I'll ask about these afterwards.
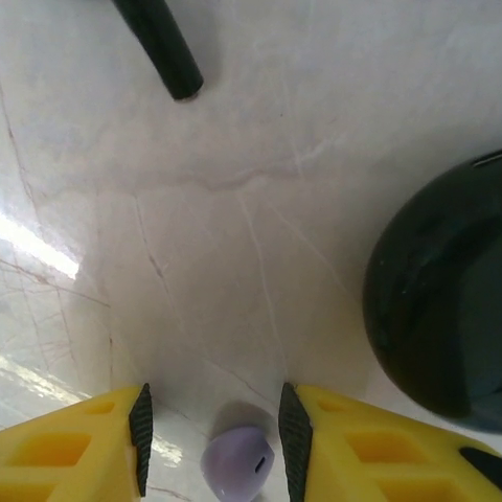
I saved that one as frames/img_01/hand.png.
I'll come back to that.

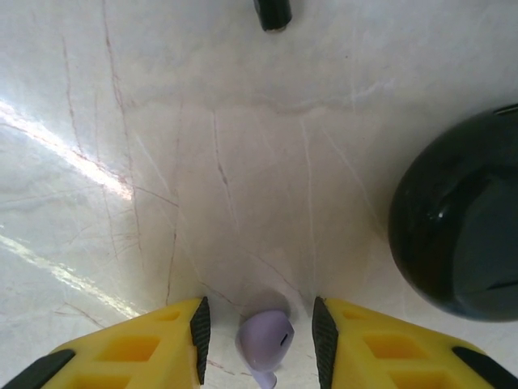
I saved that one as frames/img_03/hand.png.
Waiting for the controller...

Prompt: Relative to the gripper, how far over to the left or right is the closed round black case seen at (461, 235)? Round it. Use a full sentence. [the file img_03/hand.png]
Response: Compared with the fingertips, the closed round black case seen at (461, 235) sits off to the side by 4cm to the right.

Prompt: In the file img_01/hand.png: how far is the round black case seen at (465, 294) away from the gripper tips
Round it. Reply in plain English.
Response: Straight-line range from the fingertips to the round black case seen at (465, 294): 6cm.

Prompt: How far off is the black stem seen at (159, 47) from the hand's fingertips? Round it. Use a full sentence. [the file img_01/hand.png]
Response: The distance from the fingertips to the black stem seen at (159, 47) is 7cm.

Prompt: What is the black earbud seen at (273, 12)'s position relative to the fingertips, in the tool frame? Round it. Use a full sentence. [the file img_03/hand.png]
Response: The arm brings its fingertips to the black earbud seen at (273, 12) by translating the gripper 0cm to the right, 8cm up and 1cm back.

